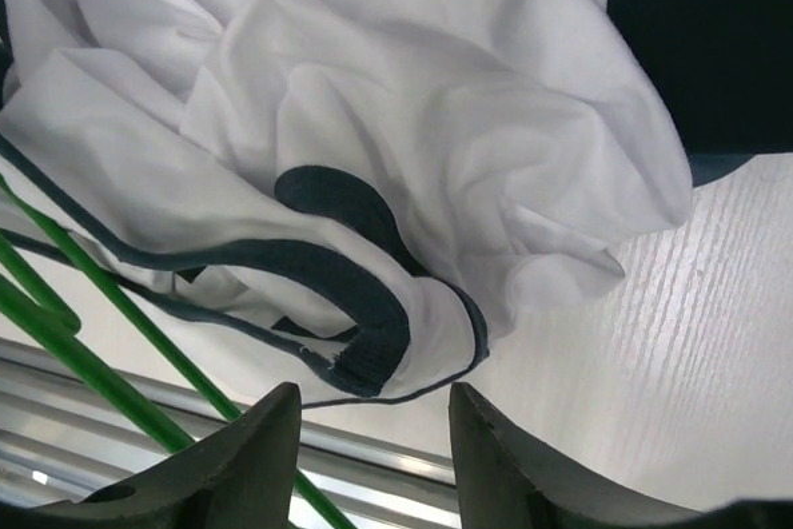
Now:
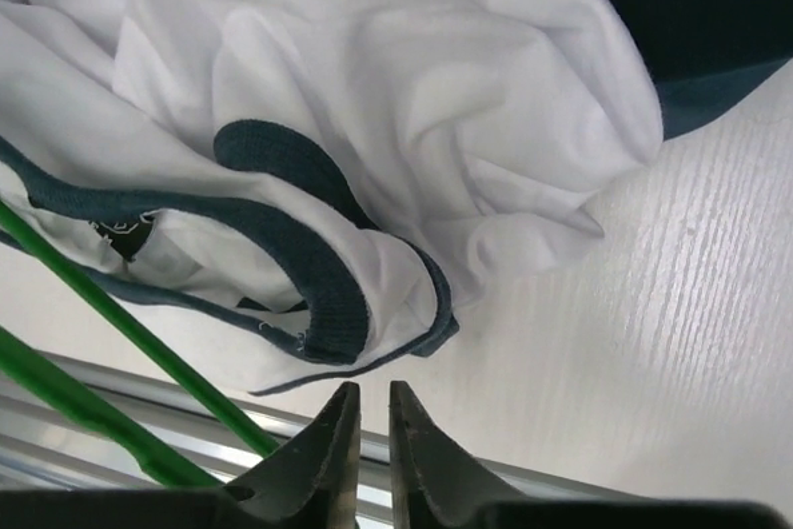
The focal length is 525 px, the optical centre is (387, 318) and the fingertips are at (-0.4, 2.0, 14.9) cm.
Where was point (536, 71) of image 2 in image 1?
[582, 138]
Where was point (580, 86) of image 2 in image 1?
[621, 154]
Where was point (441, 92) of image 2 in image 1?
[494, 150]
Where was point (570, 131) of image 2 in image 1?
[609, 191]
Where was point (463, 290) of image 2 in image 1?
[496, 323]
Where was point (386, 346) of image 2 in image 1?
[428, 379]
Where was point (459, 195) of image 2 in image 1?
[498, 236]
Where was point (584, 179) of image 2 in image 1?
[616, 231]
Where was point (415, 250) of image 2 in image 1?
[458, 293]
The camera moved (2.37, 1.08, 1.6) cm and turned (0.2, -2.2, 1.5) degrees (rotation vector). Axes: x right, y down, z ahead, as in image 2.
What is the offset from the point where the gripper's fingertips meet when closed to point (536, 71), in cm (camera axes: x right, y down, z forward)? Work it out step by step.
In image 1: (582, 138)
Lens distortion: small
Corrected for the turn = (582, 138) rotated by (-0.2, 2.2, -1.5) degrees = (600, 132)
Disparity in x = 600 − 536 = 64 px
Pixels from centre = 600 − 387 = 213 px
Depth = (focal length × move right − pixels from centre × move ahead) ÷ disparity = (525 × 2.37 − 213 × 1.6) ÷ 64 = (1244.25 − 340.8) ÷ 64 = 903.45 ÷ 64 = 14.1 cm
Right of the camera = (x − centre x) × depth ÷ focal length = (536 − 387) × 14.1 ÷ 525 = 4.0 cm
Down from the camera = (y − centre y) × depth ÷ focal length = (71 − 318) × 14.1 ÷ 525 = -6.6 cm
Offset = (right, down, depth) − fingertips = (4.0, -6.6, 14.1) − (-0.4, 2.0, 14.9) = (4.4, -8.6, -0.8) cm
Between the fingers? no
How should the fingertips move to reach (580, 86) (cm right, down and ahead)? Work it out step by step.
In image 1: (621, 154)
Lens distortion: small
Corrected for the turn = (621, 154) rotated by (-0.2, 2.2, -1.5) degrees = (641, 147)
Disparity in x = 641 − 580 = 61 px
Pixels from centre = 641 − 387 = 254 px
Depth = (focal length × move right − pixels from centre × move ahead) ÷ disparity = (525 × 2.37 − 254 × 1.6) ÷ 61 = (1244.25 − 406.4) ÷ 61 = 837.85 ÷ 61 = 13.7 cm
Right of the camera = (x − centre x) × depth ÷ focal length = (580 − 387) × 13.7 ÷ 525 = 5.0 cm
Down from the camera = (y − centre y) × depth ÷ focal length = (86 − 318) × 13.7 ÷ 525 = -6.1 cm
Offset = (right, down, depth) − fingertips = (5.0, -6.1, 13.7) − (-0.4, 2.0, 14.9) = (5.4, -8.1, -1.2) cm
Between the fingers? no
